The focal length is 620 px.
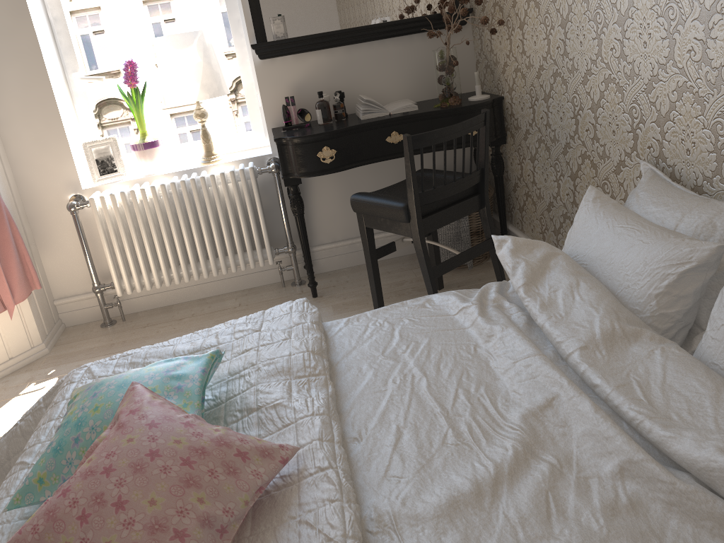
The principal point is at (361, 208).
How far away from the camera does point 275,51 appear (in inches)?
120

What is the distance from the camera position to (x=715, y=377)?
1112 mm

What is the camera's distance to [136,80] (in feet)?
10.1

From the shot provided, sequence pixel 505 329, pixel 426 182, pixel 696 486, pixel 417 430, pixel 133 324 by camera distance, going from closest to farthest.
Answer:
pixel 696 486
pixel 417 430
pixel 505 329
pixel 426 182
pixel 133 324

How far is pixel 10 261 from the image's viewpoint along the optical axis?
9.18 ft

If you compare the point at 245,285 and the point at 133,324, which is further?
the point at 245,285

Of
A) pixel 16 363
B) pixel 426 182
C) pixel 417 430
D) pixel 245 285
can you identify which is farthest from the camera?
pixel 245 285

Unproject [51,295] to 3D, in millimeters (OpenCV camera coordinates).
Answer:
(-1585, 446, 3190)

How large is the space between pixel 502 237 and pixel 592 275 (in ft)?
0.90

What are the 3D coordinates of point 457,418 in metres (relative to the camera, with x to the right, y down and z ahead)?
(0.19, 0.42, 1.25)

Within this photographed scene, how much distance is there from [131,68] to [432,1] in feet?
5.02

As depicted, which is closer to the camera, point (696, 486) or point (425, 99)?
point (696, 486)

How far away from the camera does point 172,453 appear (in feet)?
3.28

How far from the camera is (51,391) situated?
1.69 meters

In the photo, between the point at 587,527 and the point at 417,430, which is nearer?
the point at 587,527

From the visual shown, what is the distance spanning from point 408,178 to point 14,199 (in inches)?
77.4

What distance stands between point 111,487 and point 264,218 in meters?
2.24

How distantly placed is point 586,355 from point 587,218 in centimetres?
53

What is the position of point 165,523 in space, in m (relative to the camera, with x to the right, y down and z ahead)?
(-0.29, 0.46, 0.91)

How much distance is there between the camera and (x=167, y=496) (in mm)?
943

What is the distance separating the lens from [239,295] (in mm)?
3281

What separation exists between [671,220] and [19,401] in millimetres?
2532

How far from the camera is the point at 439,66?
297 centimetres
